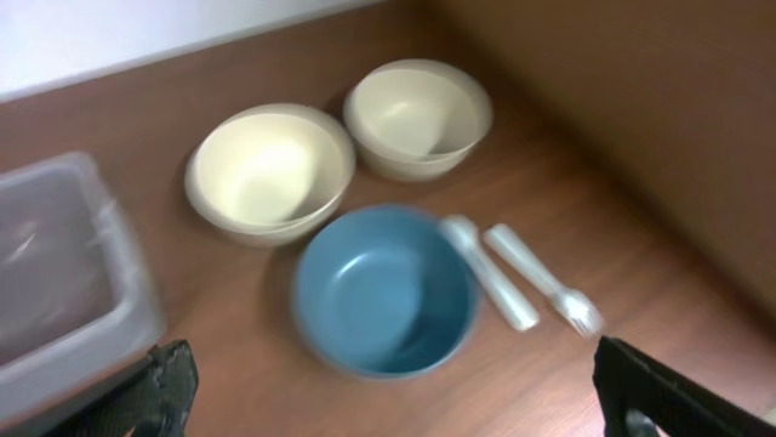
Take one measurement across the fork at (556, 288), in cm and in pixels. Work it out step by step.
True size: about 15.7 cm
Endpoints: (493, 227), (599, 330)
Size in the image = sqrt((599 - 493)^2 + (330 - 227)^2) = 148 px
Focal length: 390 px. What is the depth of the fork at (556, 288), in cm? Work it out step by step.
Depth = focal length * true size / size in the image = 390 * 15.7 / 148 = 41.4 cm
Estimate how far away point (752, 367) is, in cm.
40.9
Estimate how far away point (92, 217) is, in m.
0.351
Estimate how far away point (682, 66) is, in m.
0.430
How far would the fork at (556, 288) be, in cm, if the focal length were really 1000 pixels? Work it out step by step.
Depth = focal length * true size / size in the image = 1000 * 15.7 / 148 = 106.1 cm
